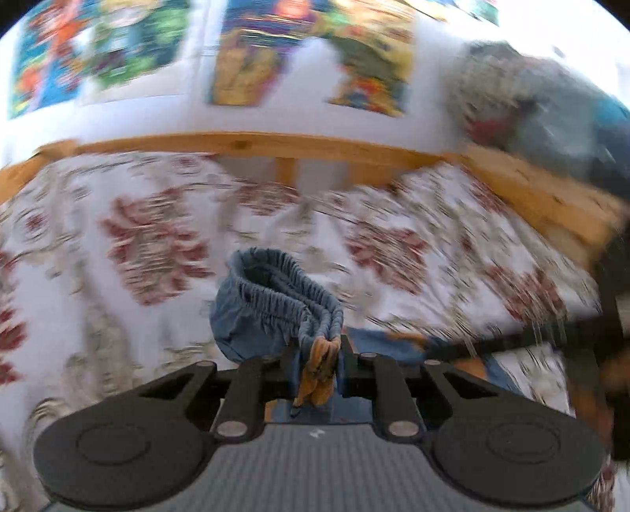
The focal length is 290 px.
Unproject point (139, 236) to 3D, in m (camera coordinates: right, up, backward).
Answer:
(-0.222, 0.045, -0.312)

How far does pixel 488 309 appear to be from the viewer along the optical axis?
407 millimetres

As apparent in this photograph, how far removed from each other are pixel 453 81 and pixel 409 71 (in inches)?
5.73

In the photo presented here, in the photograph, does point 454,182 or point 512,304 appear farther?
point 454,182

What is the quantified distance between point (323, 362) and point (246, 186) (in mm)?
484

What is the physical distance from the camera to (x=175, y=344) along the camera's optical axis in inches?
10.60

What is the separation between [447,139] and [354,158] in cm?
37.4

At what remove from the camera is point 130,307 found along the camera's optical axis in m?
0.26

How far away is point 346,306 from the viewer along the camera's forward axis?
378 mm

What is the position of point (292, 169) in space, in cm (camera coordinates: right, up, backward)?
(-5.8, 23.3, -63.1)

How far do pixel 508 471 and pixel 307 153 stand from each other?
26.02 inches

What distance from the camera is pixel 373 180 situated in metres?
0.71

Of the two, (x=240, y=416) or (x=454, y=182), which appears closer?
(x=240, y=416)

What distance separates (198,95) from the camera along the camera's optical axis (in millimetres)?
520

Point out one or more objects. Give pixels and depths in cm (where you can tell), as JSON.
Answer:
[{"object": "elastic waistband", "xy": [283, 287]}, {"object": "white bedspread", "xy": [129, 236], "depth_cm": 30.1}]

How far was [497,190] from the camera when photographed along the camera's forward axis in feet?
2.21

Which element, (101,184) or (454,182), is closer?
(101,184)

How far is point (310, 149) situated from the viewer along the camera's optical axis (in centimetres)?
61.8
